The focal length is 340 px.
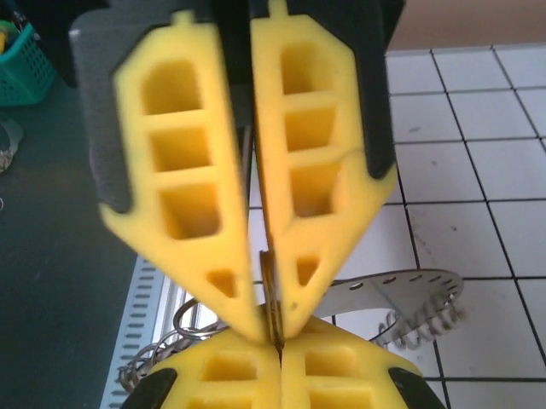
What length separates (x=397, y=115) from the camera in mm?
502

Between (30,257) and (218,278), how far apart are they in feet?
1.538

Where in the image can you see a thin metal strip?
(270,294)

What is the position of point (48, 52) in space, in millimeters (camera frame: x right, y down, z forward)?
(-57, -39, 84)

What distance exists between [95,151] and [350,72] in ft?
0.165

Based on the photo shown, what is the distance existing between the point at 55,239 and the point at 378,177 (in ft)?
1.576

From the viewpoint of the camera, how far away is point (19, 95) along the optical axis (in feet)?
1.795

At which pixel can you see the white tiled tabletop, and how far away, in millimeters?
(495, 170), 438 millimeters

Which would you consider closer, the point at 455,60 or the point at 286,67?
the point at 286,67

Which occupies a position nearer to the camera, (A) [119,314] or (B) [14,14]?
(A) [119,314]

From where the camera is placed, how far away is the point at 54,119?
55.5cm

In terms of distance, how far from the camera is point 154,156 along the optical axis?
2.51 inches

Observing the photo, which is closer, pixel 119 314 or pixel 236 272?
pixel 236 272

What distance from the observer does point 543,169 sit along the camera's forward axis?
433 mm

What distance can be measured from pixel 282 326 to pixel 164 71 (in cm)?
5.5

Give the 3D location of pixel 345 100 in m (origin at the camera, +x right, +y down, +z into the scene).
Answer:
(0.014, -0.021, 0.065)

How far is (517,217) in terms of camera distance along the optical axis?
0.402 metres

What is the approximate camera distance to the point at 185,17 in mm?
64

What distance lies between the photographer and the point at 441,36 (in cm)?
60.2
